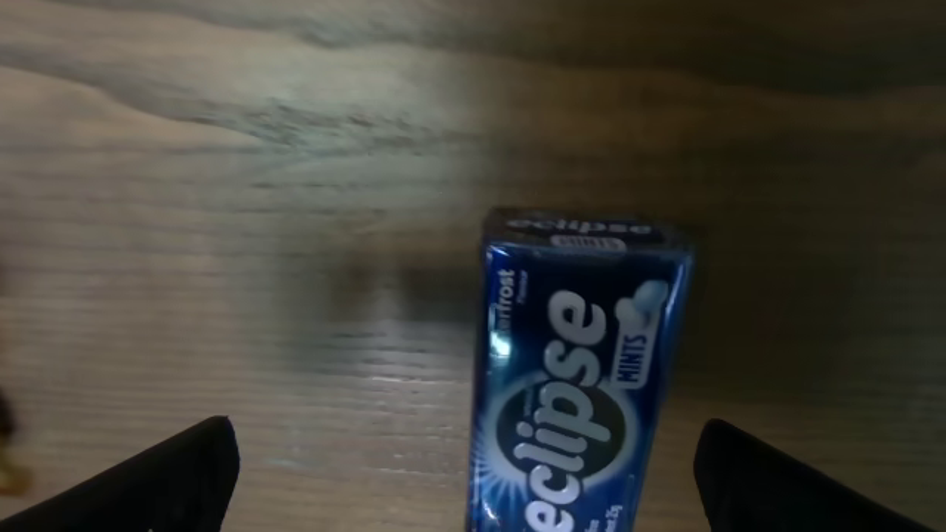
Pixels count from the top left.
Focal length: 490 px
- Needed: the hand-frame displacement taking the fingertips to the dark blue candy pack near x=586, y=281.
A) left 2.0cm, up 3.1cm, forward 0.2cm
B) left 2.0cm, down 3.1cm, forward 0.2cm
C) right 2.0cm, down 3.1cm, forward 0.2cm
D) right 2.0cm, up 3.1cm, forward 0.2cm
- D
